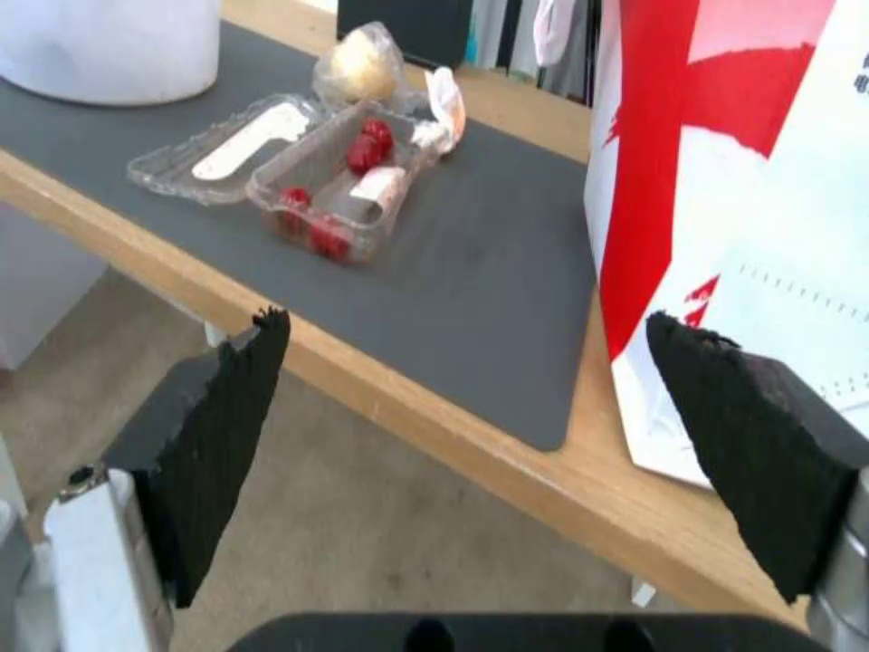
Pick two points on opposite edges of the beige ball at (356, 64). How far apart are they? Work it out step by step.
Actual span ≈ 10.7 cm
Edge pixels: (313, 68), (404, 61)
Span in pixels = √((404 - 313)² + (68 - 61)²) = 91 px
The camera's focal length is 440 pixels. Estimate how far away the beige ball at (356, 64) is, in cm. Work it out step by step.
Distance from the camera = focal length · actual span / span in pixels = 440 · 10.7 / 91 = 51.7 cm
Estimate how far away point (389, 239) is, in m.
0.360
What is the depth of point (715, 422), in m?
0.098
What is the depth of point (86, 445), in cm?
101.9
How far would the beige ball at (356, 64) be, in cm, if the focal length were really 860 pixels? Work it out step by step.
Distance from the camera = focal length · actual span / span in pixels = 860 · 10.7 / 91 = 101.1 cm
